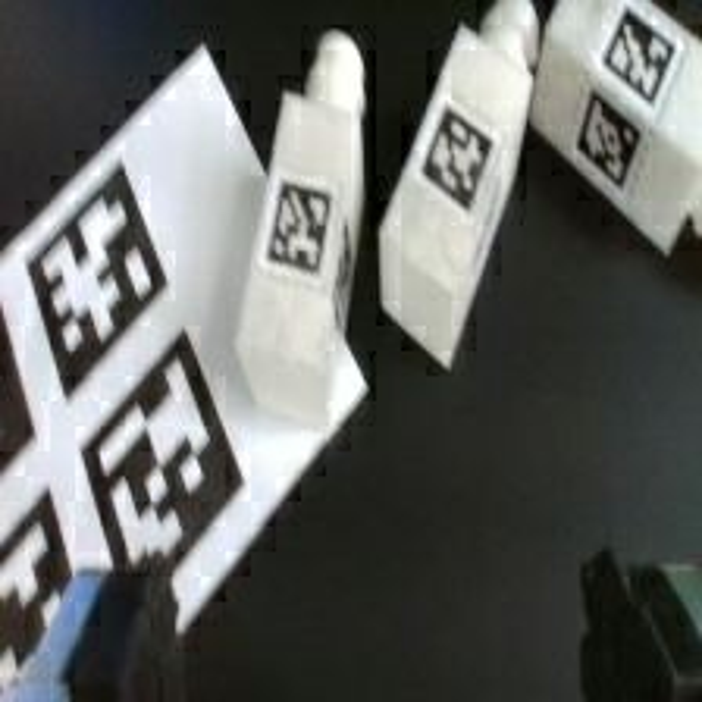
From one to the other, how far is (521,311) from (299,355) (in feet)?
0.30

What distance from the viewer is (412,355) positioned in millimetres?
195

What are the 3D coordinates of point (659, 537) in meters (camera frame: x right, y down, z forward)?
(0.104, 0.037, 0.169)

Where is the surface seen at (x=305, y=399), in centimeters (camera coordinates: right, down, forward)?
(-1.8, 1.1, 17.8)

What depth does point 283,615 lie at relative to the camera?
17.3 centimetres

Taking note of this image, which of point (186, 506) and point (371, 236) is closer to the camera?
point (186, 506)

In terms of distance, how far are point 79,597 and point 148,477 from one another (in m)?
0.12

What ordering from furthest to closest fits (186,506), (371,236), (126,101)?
1. (126,101)
2. (371,236)
3. (186,506)

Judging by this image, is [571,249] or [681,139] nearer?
[681,139]

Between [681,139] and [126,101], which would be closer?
[681,139]

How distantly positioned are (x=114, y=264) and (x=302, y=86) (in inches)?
3.75

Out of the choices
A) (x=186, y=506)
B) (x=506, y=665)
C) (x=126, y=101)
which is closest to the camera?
(x=506, y=665)

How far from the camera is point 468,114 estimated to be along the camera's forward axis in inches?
7.24

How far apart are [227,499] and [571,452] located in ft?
0.42

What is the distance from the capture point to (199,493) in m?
0.19

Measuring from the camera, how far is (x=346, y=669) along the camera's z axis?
16.7 cm

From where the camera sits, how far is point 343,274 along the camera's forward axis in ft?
0.61

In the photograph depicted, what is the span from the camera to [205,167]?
22.6 cm

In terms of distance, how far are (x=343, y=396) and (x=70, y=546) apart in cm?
10.6

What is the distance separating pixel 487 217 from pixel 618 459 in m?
0.07

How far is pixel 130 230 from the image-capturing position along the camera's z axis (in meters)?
0.22

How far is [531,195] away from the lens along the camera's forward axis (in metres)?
0.21

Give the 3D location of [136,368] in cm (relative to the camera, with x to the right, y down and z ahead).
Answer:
(-9.0, 0.5, 20.2)
